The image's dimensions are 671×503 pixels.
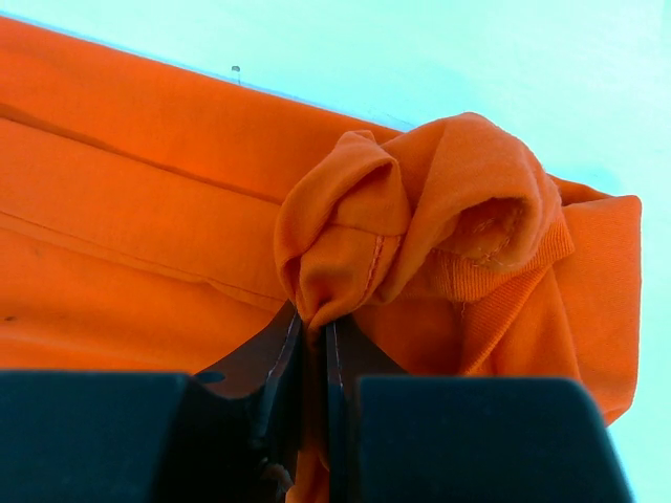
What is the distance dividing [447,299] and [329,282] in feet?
0.173

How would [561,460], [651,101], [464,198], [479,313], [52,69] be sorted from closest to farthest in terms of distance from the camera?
[561,460] → [464,198] → [479,313] → [651,101] → [52,69]

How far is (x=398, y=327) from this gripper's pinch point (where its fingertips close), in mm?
31

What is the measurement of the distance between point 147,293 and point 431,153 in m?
0.134

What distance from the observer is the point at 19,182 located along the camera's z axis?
0.181 meters

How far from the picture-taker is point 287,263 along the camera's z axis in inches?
4.71

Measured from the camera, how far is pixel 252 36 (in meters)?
0.174

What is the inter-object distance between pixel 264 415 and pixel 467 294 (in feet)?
0.269

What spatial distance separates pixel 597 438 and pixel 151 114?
19.3 centimetres

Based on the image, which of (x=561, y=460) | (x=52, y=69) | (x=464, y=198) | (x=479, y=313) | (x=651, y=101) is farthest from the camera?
(x=52, y=69)

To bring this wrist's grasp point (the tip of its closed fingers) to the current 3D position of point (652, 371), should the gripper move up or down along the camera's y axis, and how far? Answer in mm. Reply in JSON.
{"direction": "down", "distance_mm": 31}

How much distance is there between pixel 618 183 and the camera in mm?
164

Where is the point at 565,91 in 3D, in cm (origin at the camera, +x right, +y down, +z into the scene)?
(9.2, -6.6, 16.2)

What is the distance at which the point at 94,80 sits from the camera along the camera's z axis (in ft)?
0.589

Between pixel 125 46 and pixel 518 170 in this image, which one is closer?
pixel 518 170

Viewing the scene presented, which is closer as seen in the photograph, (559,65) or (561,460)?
(561,460)

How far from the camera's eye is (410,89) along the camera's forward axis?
0.555 ft

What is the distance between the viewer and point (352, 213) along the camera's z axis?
0.112m

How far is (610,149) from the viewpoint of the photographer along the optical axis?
0.535ft

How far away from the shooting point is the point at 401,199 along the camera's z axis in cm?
11.2

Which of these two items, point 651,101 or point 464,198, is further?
point 651,101

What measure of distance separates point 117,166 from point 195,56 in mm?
59

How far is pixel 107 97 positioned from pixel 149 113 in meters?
0.021

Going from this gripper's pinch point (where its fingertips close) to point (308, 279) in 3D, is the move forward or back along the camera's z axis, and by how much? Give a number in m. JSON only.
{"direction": "back", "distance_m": 0.037}

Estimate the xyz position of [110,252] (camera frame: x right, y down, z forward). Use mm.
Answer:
(-98, -2, 177)

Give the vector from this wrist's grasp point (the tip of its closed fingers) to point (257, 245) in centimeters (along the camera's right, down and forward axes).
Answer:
(-2.6, -2.1, 2.0)

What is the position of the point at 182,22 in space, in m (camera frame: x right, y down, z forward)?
(-0.067, -0.102, 0.177)
